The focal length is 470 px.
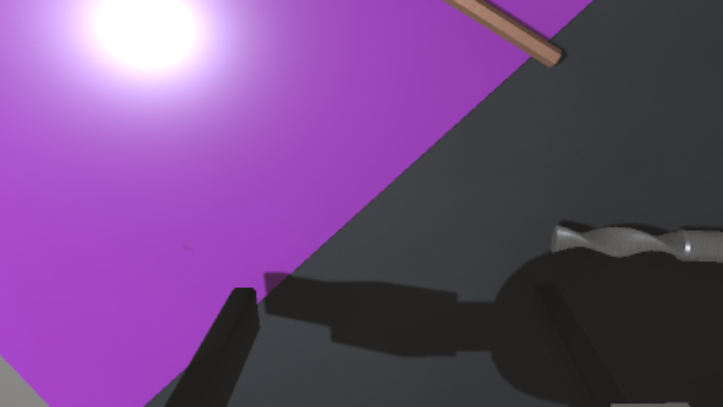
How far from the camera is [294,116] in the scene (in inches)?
6.41

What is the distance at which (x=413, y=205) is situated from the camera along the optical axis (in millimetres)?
171

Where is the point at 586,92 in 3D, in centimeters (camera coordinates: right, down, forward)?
(7.5, -3.7, 15.1)

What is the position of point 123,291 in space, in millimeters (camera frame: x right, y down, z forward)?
(-93, 34, 195)

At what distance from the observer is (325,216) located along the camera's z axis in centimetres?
17.7

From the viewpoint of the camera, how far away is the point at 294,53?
0.155 meters

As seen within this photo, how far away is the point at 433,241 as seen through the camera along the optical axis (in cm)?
17.6

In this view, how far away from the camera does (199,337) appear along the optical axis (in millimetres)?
201

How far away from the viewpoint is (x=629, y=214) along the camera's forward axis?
0.545 feet

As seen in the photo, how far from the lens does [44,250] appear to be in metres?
0.190

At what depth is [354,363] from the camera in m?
0.200

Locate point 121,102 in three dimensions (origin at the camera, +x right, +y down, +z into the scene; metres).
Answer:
(-0.081, -0.035, 0.166)
